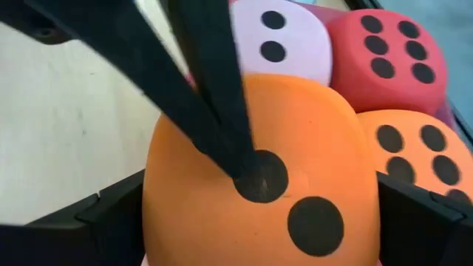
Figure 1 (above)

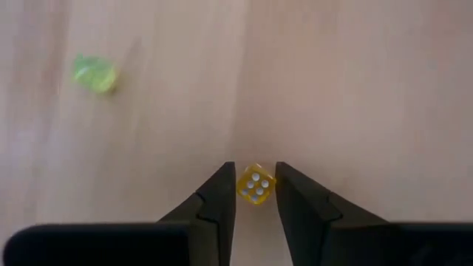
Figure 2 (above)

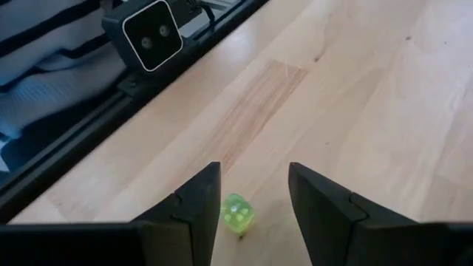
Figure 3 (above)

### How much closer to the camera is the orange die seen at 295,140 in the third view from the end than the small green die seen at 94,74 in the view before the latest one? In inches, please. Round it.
2 in

